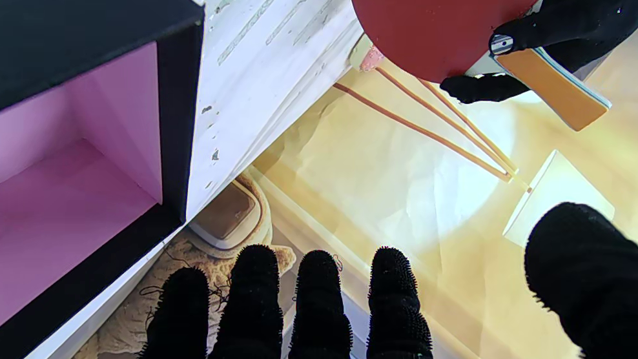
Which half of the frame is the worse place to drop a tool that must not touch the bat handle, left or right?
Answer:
Right
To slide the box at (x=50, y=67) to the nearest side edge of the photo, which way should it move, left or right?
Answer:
Left
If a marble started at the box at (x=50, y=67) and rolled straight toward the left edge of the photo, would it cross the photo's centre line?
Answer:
No
